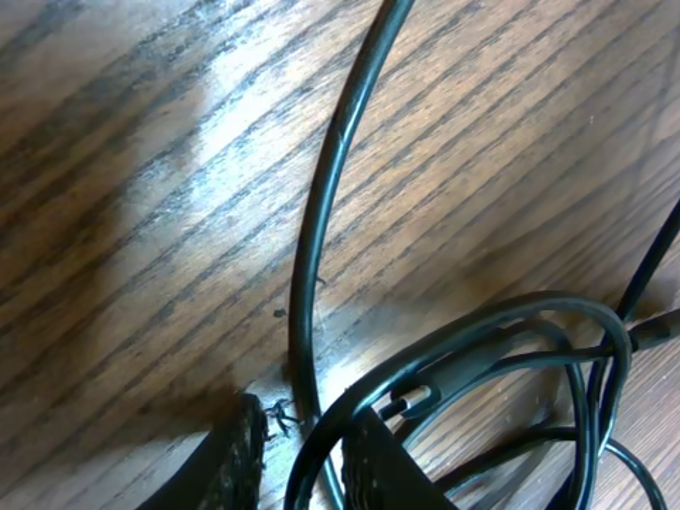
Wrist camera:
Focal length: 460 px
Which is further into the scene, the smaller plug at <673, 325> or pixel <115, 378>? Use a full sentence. Of the smaller plug at <673, 325> and pixel <115, 378>, the more distant from the viewpoint is the smaller plug at <673, 325>.
